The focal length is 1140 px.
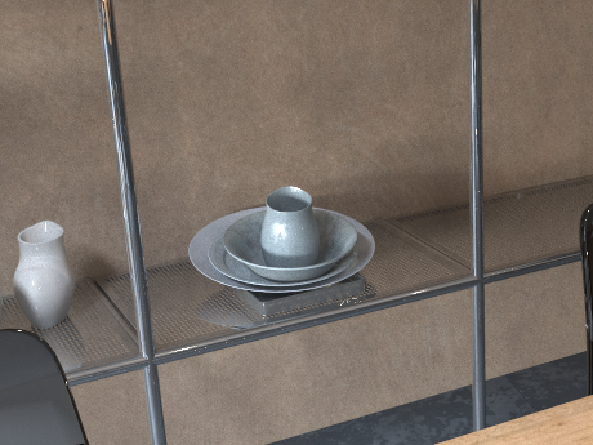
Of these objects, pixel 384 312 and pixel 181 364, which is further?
pixel 384 312

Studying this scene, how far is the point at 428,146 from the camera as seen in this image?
7.27 feet

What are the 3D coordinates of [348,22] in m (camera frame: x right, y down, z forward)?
(0.10, -0.36, 2.08)

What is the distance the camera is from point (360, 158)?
2.16 metres

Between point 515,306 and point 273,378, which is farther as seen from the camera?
point 515,306

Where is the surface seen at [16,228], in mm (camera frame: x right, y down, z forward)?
(-456, 11, 1943)

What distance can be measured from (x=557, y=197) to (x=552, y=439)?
1.52 m

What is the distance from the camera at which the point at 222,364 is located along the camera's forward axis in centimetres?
217

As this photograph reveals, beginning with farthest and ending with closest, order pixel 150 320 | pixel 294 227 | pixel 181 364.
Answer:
pixel 181 364 > pixel 294 227 > pixel 150 320

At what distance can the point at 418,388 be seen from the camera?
2367mm

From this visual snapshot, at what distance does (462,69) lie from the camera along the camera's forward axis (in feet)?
7.21

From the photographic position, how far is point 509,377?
2440mm

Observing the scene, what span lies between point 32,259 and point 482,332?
73 centimetres

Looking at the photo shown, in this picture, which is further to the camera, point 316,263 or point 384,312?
point 384,312

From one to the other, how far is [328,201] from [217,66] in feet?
1.11

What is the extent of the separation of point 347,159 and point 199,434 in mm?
589

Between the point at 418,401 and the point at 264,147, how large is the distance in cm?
66

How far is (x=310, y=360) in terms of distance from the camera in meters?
2.24

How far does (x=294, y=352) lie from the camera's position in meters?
2.22

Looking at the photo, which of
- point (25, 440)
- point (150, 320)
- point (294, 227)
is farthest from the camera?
point (294, 227)

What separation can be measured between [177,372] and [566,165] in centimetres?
91

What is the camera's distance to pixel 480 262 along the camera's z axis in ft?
6.15

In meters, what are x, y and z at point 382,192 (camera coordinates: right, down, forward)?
(0.17, -0.06, 2.20)
